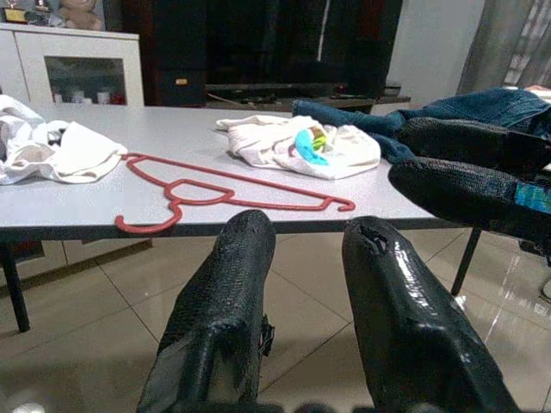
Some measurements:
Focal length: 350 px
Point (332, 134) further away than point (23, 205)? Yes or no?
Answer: Yes
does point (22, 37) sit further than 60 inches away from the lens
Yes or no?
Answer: No
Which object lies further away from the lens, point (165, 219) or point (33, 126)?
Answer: Point (33, 126)
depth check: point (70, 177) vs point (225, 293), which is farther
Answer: Point (70, 177)
